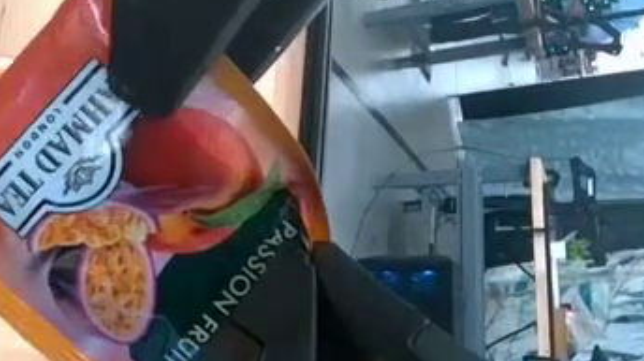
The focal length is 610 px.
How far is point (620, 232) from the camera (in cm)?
336.7
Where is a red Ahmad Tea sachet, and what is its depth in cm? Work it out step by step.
Pixel: (111, 219)
Opposite edges: (13, 326), (235, 70)
Size in the image = √((235 − 13)² + (326 − 70)²) = 339 px
Physical size ≈ 5.9 cm
Depth = focal length × physical size ÷ size in the image = 610 × 5.9 ÷ 339 = 10.6 cm
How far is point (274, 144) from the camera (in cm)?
11.0
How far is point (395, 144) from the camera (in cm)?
348.0
